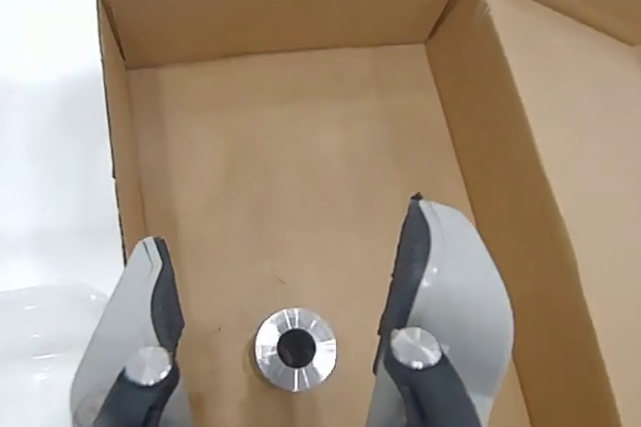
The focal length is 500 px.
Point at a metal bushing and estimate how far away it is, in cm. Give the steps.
Location: (294, 340)
Edge pixels: (295, 308), (295, 392)
Size in the image = 392 - 308 = 84 px
Physical size: about 4.4 cm
Distance from the camera = focal length * physical size / size in the image = 500 * 4.4 / 84 = 26.2 cm
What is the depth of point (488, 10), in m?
0.273
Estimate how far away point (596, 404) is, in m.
0.234
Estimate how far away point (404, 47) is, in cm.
33.1
